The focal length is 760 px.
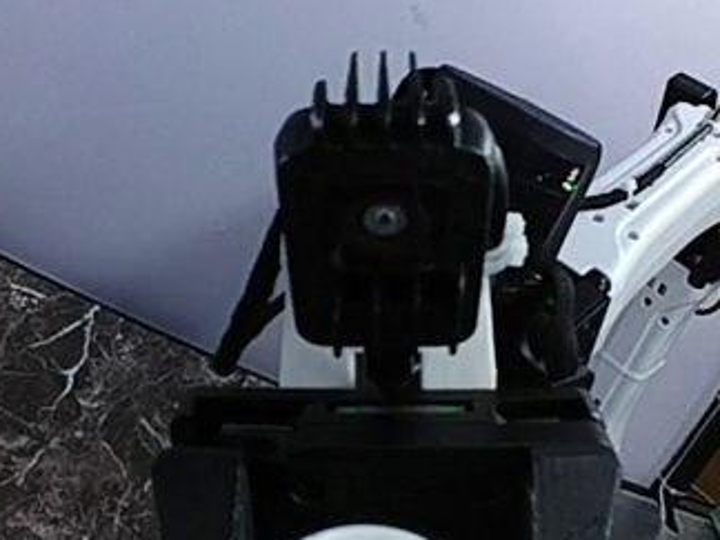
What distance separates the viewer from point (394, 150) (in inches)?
5.04

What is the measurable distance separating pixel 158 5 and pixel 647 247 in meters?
0.57

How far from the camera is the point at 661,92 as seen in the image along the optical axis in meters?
0.70

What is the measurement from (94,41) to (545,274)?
0.64m

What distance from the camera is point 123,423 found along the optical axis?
626 mm

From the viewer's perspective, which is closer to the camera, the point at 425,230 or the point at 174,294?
the point at 425,230

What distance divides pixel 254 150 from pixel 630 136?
0.38 m

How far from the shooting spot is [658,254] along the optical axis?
35.5 cm

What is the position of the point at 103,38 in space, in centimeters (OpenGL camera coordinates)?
(-26.7, 23.8, -73.8)

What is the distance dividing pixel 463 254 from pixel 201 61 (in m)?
0.66

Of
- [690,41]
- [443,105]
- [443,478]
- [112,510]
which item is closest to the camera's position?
[443,105]

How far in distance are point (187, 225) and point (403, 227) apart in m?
0.69

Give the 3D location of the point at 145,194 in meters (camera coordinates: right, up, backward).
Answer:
(-0.230, 0.080, -0.796)

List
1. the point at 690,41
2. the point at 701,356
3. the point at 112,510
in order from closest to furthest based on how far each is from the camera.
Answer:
the point at 112,510 → the point at 690,41 → the point at 701,356

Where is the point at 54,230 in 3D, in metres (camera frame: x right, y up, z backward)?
(-0.348, 0.043, -0.823)

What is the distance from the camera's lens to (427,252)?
143 millimetres

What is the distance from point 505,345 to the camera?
267mm

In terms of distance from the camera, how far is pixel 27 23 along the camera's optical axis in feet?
2.42

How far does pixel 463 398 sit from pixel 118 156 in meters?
0.68

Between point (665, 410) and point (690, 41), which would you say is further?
point (665, 410)

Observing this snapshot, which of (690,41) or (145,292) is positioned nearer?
(690,41)

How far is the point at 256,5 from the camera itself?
71.3 centimetres

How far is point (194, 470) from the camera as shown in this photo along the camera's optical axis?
0.15 metres
